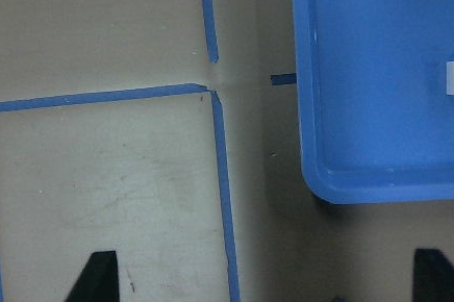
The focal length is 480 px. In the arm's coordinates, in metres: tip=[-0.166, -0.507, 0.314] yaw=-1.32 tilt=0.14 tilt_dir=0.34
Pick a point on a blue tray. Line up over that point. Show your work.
Blue tray: pixel (300, 18)
Spot straight below the gripper: (250, 147)
Offset right in the image ≈ 0.048 m
Offset up in the image ≈ 0.122 m
Image right, in the arm's axes = (cos(yaw), sin(yaw)) = (cos(-1.32), sin(-1.32)) = (0.248, -0.969)
Image up, in the arm's axes = (-sin(yaw), cos(yaw)) = (0.969, 0.248)
Move = offset right · image right + offset up · image up = 0.048 · (0.248, -0.969) + 0.122 · (0.969, 0.248) = (0.130, -0.016) m
New position = tip + move = (-0.166, -0.507) + (0.130, -0.016) = (-0.036, -0.523) m
Distance to move = √(0.130² + (-0.016)²) = 0.131 m
Lined up before moving (within 0.02 m)? 0.131 ≥ 0.02, so no
